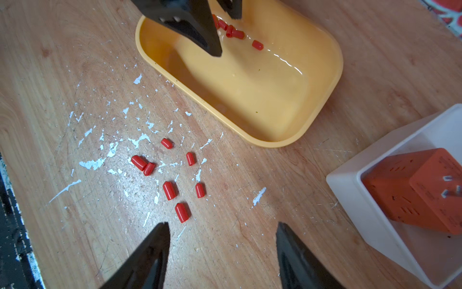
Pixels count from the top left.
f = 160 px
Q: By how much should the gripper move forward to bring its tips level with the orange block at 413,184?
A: 6.7 centimeters from the fingertips.
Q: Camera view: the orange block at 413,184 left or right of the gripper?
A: Looks like right.
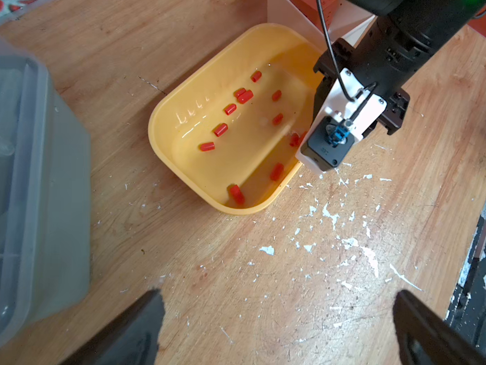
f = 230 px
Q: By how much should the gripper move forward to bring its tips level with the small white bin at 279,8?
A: 38.5 centimeters from the fingertips.
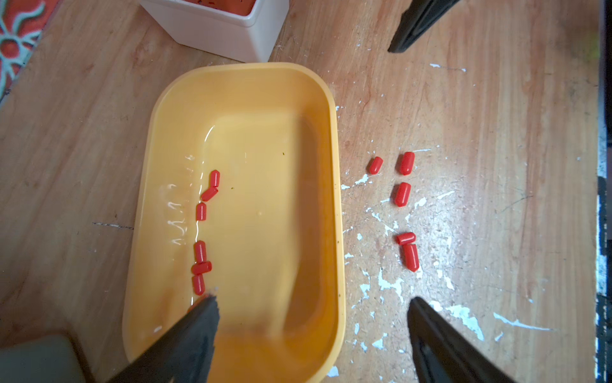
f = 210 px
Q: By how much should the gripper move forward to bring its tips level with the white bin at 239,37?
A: 21.1 centimeters from the fingertips.
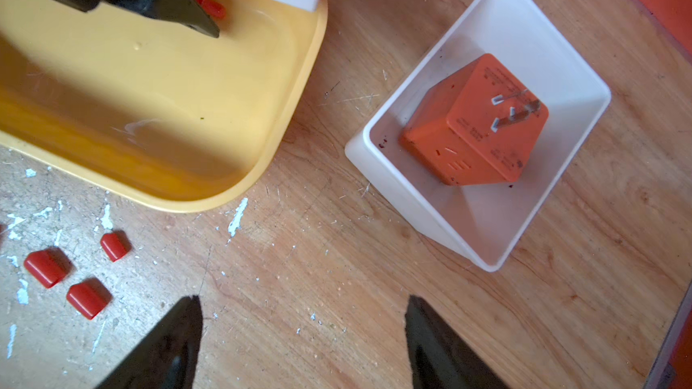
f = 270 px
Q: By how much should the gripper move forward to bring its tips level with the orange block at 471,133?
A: 9.6 centimeters from the fingertips.
